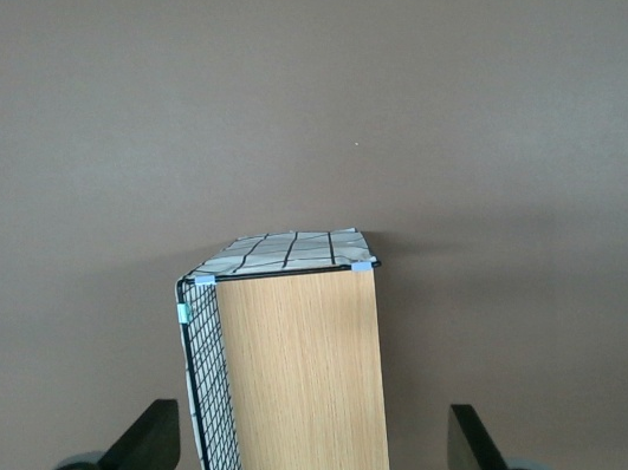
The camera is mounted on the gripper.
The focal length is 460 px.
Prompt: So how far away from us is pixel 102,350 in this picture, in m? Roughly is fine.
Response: Around 0.58 metres.

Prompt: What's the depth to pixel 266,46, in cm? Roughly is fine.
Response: Around 54 centimetres.

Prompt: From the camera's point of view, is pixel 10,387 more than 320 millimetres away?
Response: Yes.

